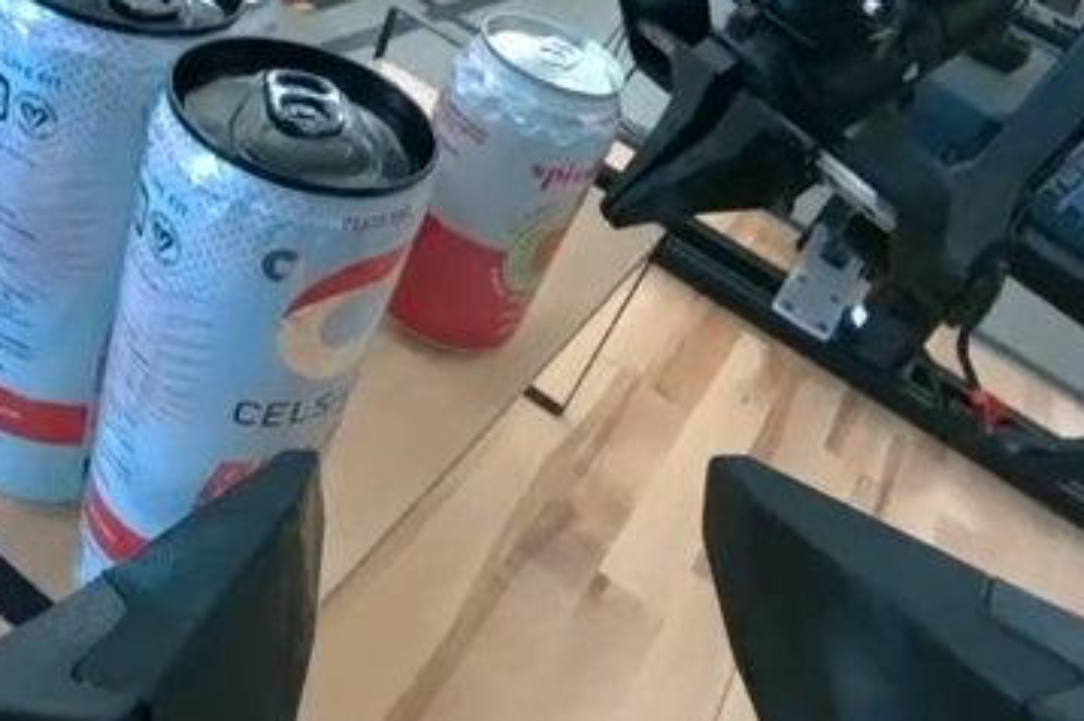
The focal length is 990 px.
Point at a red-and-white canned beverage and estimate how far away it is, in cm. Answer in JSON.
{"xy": [528, 104], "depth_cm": 33.3}
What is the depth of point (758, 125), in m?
0.400
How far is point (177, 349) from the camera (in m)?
0.198
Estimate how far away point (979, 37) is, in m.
0.422
